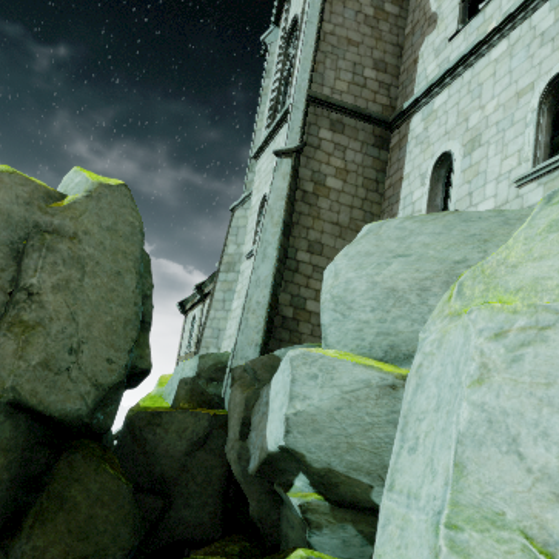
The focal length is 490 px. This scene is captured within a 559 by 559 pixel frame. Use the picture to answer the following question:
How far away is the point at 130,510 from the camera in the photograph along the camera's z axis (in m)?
8.75

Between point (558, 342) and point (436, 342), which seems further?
point (436, 342)

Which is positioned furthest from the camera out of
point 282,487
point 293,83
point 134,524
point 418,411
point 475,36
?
point 293,83

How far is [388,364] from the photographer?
8.16 metres

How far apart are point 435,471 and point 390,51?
17459 millimetres

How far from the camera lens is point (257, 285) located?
45.1 feet

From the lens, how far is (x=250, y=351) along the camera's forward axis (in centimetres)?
1297

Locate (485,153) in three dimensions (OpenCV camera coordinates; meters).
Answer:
(4.49, -2.69, 12.71)

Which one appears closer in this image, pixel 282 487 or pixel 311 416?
pixel 311 416

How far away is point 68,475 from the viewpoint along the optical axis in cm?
824

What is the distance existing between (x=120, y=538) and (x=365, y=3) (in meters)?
17.4

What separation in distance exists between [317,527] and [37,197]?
7.78m

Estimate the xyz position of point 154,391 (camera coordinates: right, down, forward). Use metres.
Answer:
(-3.65, 3.28, 13.66)

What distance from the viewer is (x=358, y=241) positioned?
32.3 feet

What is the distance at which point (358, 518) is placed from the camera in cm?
746

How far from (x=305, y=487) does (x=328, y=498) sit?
1.44ft

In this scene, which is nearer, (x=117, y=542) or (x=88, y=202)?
(x=117, y=542)

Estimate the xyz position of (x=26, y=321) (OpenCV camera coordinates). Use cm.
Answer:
(-449, 72, 815)

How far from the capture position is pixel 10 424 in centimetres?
756

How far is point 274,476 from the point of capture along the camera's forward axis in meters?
8.53

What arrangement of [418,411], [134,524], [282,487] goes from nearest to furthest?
[418,411], [282,487], [134,524]

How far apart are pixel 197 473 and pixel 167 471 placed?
2.55 feet

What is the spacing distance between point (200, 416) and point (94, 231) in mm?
5103
